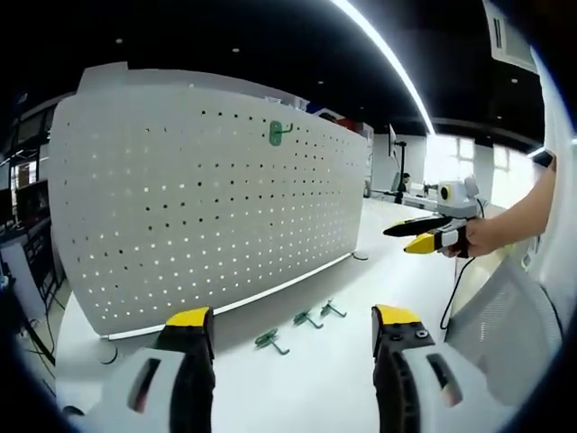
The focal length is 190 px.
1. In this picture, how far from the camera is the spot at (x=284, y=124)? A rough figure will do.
Roughly 31 centimeters from the viewpoint.
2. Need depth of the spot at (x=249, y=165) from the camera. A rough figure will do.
I'd say 29 centimeters.
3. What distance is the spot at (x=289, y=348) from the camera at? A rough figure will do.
25 centimeters from the camera.
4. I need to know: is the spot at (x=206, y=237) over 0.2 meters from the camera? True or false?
True
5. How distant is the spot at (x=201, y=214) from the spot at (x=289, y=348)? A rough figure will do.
Around 24 centimeters.
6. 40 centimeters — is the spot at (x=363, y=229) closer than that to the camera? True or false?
False
